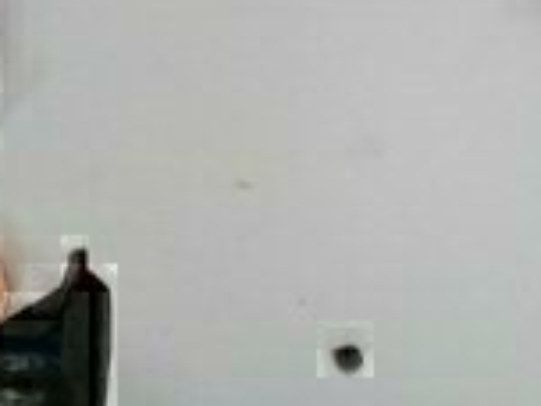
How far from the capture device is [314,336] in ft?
2.122

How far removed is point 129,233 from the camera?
2.061 feet

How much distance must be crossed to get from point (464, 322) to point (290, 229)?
11.3cm

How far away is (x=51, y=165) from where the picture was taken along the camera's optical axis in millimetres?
619

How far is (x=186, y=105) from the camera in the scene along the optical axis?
625 mm

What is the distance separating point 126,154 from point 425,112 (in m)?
0.173

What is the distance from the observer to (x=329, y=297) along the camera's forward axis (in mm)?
646

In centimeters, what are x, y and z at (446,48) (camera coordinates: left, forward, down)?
(-10.0, 64.0, -8.9)

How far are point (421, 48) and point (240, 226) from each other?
0.146m

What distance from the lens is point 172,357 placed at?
638mm

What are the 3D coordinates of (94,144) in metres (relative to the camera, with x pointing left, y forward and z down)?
(0.100, 0.620, -0.033)

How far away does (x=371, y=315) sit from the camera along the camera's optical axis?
0.650m

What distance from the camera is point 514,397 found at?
66.4 cm

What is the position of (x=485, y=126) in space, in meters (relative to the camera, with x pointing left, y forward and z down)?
(-0.123, 0.647, -0.044)

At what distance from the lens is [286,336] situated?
64.5cm

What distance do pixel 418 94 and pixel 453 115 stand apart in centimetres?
2.4

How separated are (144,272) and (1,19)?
0.166m
